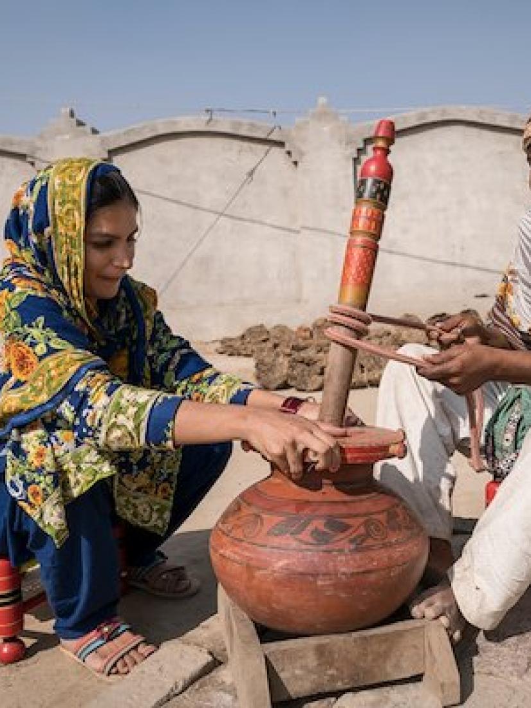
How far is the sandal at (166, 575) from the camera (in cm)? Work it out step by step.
Endpoints: (129, 568), (197, 592)
Real size ≈ 30.0 cm
Apparent size = √((197 - 129)² + (592 - 568)²) = 72 px
Focal length ≈ 750 px
Depth = focal length · real size / apparent size = 750 · 30.0 / 72 = 312.5 cm
